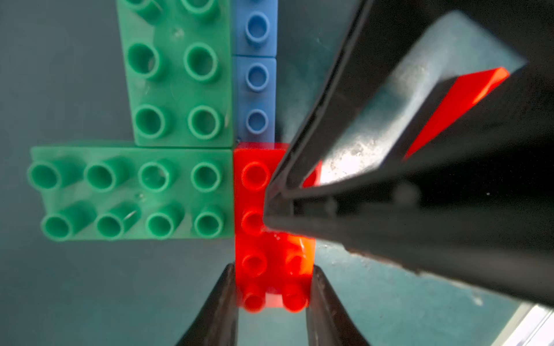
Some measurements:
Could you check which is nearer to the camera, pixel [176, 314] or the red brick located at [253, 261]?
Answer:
Of pixel [176, 314] and the red brick located at [253, 261], the lower depth value goes to the red brick located at [253, 261].
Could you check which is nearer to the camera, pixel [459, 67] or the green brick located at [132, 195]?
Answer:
Of pixel [459, 67] and the green brick located at [132, 195], the lower depth value goes to the green brick located at [132, 195].
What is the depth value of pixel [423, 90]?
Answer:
The camera sees pixel [423, 90] at a depth of 10.4 cm.
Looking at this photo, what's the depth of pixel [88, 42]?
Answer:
The distance between the lens and pixel [88, 42] is 8.4 cm.
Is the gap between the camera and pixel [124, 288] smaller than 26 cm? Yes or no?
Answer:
Yes
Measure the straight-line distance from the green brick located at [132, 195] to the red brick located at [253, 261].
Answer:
A straight line from the green brick located at [132, 195] to the red brick located at [253, 261] would be 5.1 cm long.
